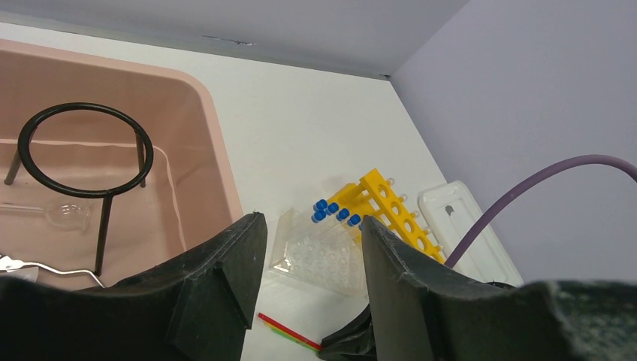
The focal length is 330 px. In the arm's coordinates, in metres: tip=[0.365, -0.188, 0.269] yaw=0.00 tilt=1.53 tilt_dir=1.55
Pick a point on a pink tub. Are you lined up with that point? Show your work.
Pink tub: pixel (218, 150)
Going straight down, the gripper lands at: (174, 326)
Offset right in the picture ≈ -0.027 m, ignoring height (the point only appears right of the landing spot because of the viewpoint)
Offset up in the picture ≈ 0.113 m
Picture right, in the arm's axes = (cos(yaw), sin(yaw)) = (cos(0.00), sin(0.00)) = (1.000, 0.000)
Picture up, in the arm's axes = (-sin(yaw), cos(yaw)) = (0.000, 1.000)
Move = offset right × picture right + offset up × picture up = -0.027 × (1.000, 0.000) + 0.113 × (0.000, 1.000) = (-0.027, 0.113) m
Target = tip + move = (0.365, -0.188) + (-0.027, 0.113) = (0.338, -0.075) m
Distance to move = √((-0.027)² + 0.113²) = 0.116 m
Lined up (within 0.02 m)? 0.116 ≥ 0.02, so no
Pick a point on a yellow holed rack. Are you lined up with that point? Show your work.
Yellow holed rack: pixel (390, 215)
Going straight down, the gripper lands at: (174, 326)
Offset right in the picture ≈ 0.234 m
Offset up in the picture ≈ 0.165 m
Picture right, in the arm's axes = (cos(yaw), sin(yaw)) = (cos(0.00), sin(0.00)) = (1.000, 0.000)
Picture up, in the arm's axes = (-sin(yaw), cos(yaw)) = (0.000, 1.000)
Move = offset right × picture right + offset up × picture up = 0.234 × (1.000, 0.000) + 0.165 × (0.000, 1.000) = (0.234, 0.165) m
Target = tip + move = (0.365, -0.188) + (0.234, 0.165) = (0.599, -0.023) m
Distance to move = √(0.234² + 0.165²) = 0.286 m
Lined up (within 0.02 m)? 0.286 ≥ 0.02, so no
